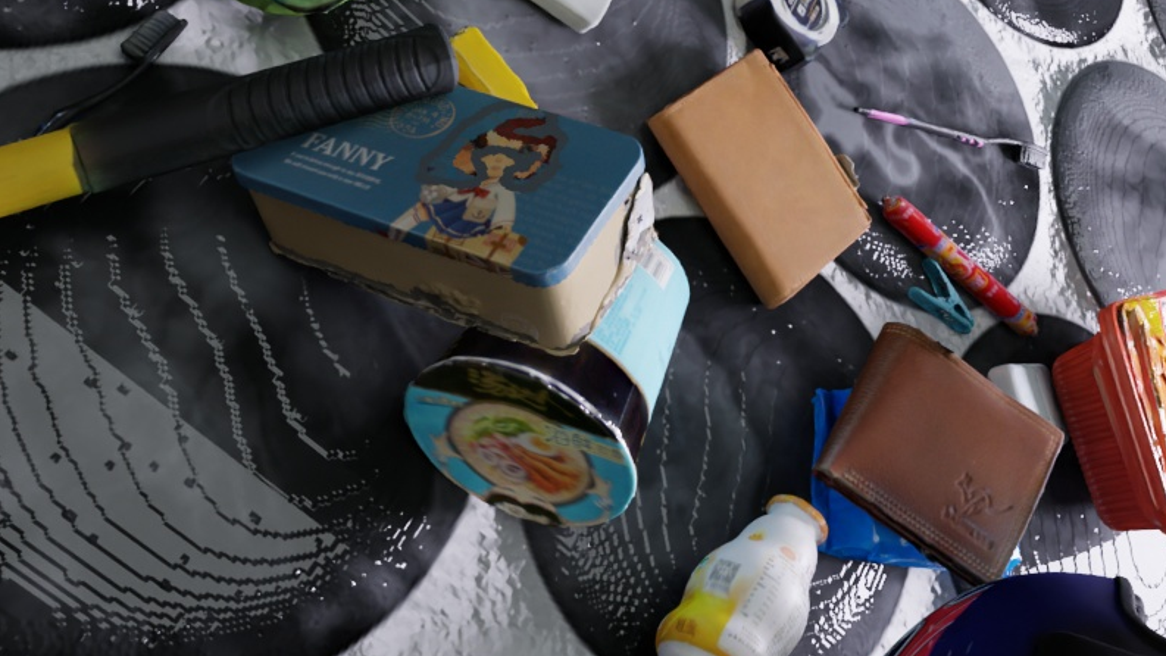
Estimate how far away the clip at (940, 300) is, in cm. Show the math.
Edge pixels: (909, 287), (972, 330)
Real span across the view: about 4.9 cm
Apparent span = sqrt((972 - 909)^2 + (330 - 287)^2) = 76 px
Focal length: about 1350 px
Depth = focal length * real span / apparent span = 1350 * 4.9 / 76 = 87.0 cm
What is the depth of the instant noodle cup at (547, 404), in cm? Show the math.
Edge pixels: (408, 426), (690, 288)
Real span across the view: about 14.9 cm
Apparent span = sqrt((690 - 408)^2 + (426 - 288)^2) = 314 px
Depth = focal length * real span / apparent span = 1350 * 14.9 / 314 = 64.1 cm
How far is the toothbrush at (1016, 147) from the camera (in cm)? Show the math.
Edge pixels: (856, 107), (1043, 162)
Real span across the view: about 13.5 cm
Apparent span = sqrt((1043 - 856)^2 + (162 - 107)^2) = 195 px
Depth = focal length * real span / apparent span = 1350 * 13.5 / 195 = 93.5 cm
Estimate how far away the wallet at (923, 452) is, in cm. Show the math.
Edge pixels: (851, 388), (1032, 516)
Real span across the view: about 12.0 cm
Apparent span = sqrt((1032 - 851)^2 + (516 - 388)^2) = 222 px
Depth = focal length * real span / apparent span = 1350 * 12.0 / 222 = 73.0 cm
